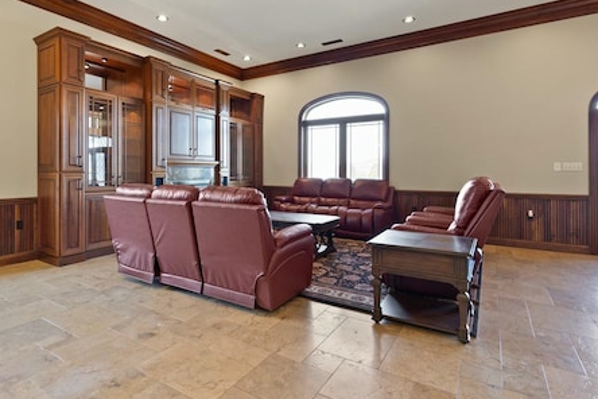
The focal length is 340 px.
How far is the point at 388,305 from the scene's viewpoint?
3087 mm

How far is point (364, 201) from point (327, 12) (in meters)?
3.23

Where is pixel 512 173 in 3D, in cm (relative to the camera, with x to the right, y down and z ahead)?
(324, -44, 564)

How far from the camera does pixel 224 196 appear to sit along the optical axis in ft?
9.07

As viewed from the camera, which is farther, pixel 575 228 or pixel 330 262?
pixel 575 228

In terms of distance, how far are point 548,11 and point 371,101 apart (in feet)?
9.17

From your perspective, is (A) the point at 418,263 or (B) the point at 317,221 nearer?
(A) the point at 418,263

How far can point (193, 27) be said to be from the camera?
5.21 meters

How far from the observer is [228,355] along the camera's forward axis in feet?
7.36

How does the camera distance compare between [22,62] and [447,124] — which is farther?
[447,124]

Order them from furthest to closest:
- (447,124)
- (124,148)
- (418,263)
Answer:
(447,124)
(124,148)
(418,263)

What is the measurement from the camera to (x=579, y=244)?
17.6 ft

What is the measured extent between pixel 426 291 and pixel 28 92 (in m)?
5.26

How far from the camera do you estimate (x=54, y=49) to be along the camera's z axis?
12.5 ft

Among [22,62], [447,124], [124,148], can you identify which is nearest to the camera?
[22,62]

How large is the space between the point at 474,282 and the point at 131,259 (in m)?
3.47

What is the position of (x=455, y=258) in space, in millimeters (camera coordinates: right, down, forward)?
(1053, 387, 2509)

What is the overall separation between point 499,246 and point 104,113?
20.7ft

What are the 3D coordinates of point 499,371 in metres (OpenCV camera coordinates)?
(1.16, 1.01, 2.26)

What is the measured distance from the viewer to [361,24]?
548 cm

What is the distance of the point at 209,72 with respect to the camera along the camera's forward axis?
275 inches

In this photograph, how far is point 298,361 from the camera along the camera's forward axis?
87.0 inches

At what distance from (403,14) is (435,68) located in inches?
49.1
